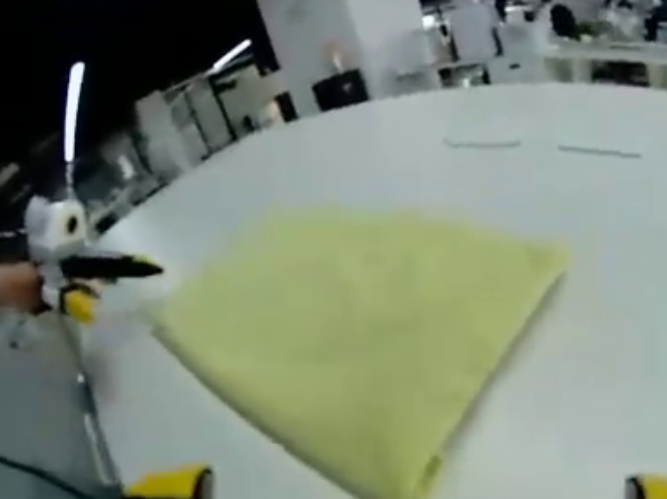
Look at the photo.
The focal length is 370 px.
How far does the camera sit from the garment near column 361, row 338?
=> Around 23.1 centimetres.
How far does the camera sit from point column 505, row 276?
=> Around 22.7 centimetres.
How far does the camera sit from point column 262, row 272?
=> Around 36.9 centimetres.
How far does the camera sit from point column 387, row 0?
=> Around 261.2 centimetres.
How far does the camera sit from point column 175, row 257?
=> Around 57.1 centimetres.
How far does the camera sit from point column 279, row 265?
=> Around 36.5 centimetres.
